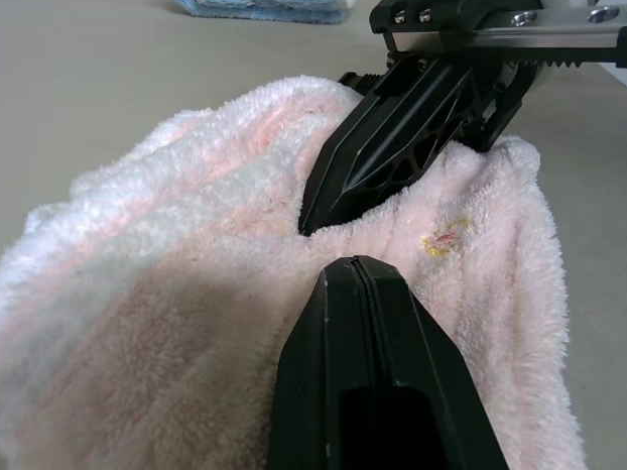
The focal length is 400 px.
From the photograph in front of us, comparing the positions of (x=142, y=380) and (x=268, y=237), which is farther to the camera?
(x=268, y=237)

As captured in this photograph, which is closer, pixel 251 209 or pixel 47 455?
pixel 47 455

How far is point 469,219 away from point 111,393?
0.097 m

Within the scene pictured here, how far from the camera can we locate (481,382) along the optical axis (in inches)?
3.12

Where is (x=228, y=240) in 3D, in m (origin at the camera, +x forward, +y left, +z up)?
(0.098, 0.021, -0.001)

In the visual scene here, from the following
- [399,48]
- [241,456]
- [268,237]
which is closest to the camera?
[241,456]

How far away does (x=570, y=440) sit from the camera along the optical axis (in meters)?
0.071

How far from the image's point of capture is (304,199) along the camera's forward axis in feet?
0.376

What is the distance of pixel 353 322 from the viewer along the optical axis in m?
0.067

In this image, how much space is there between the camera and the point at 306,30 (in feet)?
0.943

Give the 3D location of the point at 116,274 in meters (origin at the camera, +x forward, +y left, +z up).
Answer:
(0.083, 0.041, -0.008)

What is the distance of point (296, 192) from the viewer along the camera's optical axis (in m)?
0.119

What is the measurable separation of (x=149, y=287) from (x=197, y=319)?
0.012 m

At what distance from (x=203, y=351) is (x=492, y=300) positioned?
6.7 centimetres

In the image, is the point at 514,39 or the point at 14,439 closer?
the point at 14,439

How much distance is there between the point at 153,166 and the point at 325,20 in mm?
252

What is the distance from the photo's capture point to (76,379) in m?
0.071

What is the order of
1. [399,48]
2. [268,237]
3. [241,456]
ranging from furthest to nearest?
[399,48] > [268,237] > [241,456]

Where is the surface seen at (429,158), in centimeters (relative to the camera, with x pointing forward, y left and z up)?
(12.2, -3.6, 2.3)

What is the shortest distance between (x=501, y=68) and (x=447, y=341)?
110 mm

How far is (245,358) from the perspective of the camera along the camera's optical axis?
76 mm

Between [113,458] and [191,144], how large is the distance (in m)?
0.081

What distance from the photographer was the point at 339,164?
113mm
